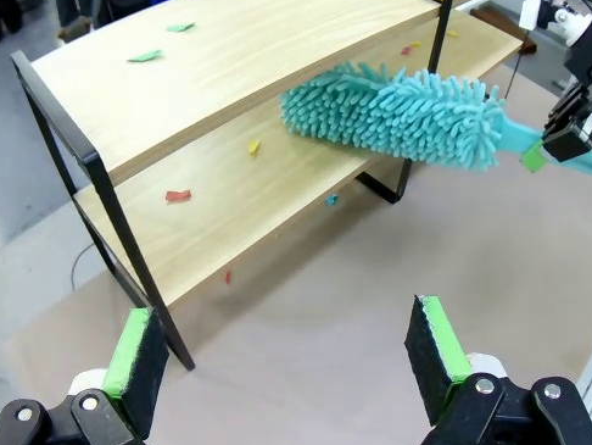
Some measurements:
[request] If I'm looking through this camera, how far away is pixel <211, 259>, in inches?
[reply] 17.3 inches.
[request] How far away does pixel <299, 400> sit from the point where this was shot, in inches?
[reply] 20.0 inches.
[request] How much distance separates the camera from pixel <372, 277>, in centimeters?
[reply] 61.5 centimeters.
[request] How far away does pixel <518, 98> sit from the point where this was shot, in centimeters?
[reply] 89.1 centimeters.
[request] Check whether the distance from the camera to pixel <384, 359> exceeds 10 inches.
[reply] Yes.
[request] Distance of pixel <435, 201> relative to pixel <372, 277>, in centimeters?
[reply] 18.6 centimeters.
